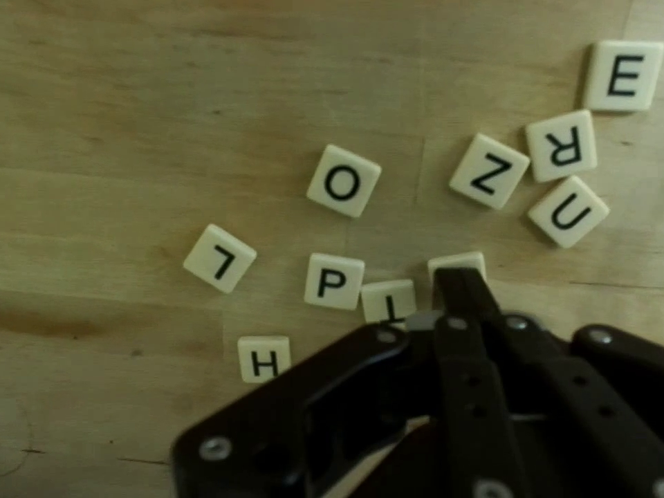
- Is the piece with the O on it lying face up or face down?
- It is lying face up, with its letter showing.
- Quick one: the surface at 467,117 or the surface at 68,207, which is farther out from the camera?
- the surface at 68,207
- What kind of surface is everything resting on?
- Everything is resting on a light brown wooden surface with visible grain.
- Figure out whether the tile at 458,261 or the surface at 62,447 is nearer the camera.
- the tile at 458,261
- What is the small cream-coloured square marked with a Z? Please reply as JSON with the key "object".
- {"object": "letter tile"}
